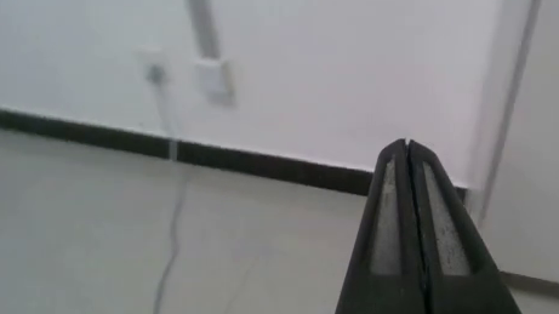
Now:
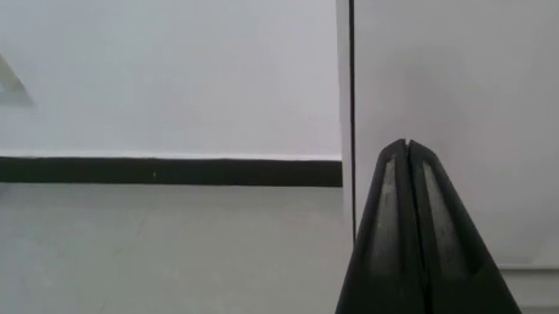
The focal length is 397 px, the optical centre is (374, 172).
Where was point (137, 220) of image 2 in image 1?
[286, 206]
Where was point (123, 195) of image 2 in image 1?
[276, 186]
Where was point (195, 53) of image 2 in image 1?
[365, 81]
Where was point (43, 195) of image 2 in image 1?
[219, 177]
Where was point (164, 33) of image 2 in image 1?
[347, 64]
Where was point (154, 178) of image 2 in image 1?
[304, 176]
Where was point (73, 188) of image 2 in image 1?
[241, 175]
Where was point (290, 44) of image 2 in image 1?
[439, 81]
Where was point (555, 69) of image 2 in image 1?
out of view
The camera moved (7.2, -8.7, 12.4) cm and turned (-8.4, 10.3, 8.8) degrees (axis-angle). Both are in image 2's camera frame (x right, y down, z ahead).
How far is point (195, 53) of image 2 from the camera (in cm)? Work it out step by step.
In image 1: (365, 81)
Lens distortion: small
With the camera's turn undone = (365, 81) rotated by (8.4, -10.3, -8.8) degrees = (271, 23)
Parallax in x = 271 - 195 = 76 px
Pixels from centre = 271 - 374 = -103 px
Depth = (focal length * move right - pixels from centre * move ahead) / parallax = (397 * 7.2 - (-103) * 12.4) / 76 = (2858.4 - (-1277.2)) / 76 = 4135.6 / 76 = 54.4 cm
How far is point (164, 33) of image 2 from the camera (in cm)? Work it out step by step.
In image 1: (347, 64)
Lens distortion: small
With the camera's turn undone = (347, 64) rotated by (8.4, -10.3, -8.8) degrees = (248, 5)
Parallax in x = 248 - 164 = 84 px
Pixels from centre = 248 - 374 = -126 px
Depth = (focal length * move right - pixels from centre * move ahead) / parallax = (397 * 7.2 - (-126) * 12.4) / 84 = (2858.4 - (-1562.4)) / 84 = 4420.8 / 84 = 52.6 cm
